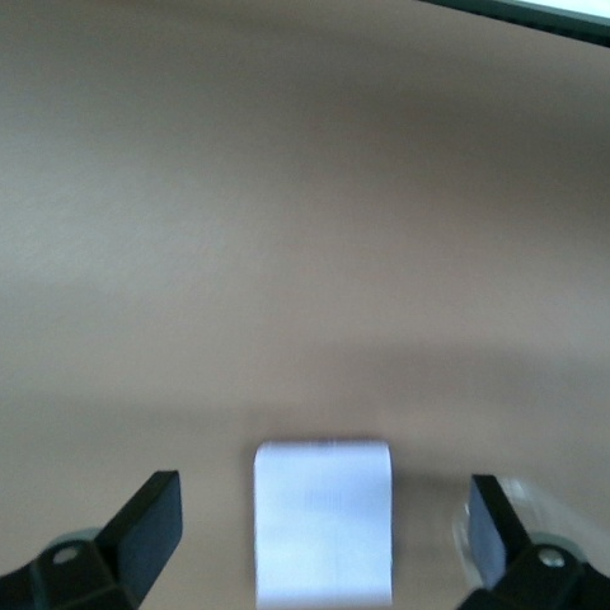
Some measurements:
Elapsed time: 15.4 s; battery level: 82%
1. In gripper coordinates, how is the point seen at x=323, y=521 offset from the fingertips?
left: 10 mm / down: 68 mm / forward: 95 mm
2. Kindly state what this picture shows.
The picture shows a pale, roughly rectangular object on a beige surface between two black gripper fingers.
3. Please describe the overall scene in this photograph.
Two black gripper fingers extend into view from the lower left and lower right corners, above a plain beige surface. Between them lies a pale, whitish-blue object with rounded upper corners, and a piece of clear, transparent material is visible near the right finger. A dark edge with a bright area beyond it appears in the upper right corner.
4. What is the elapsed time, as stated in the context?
15.4 s
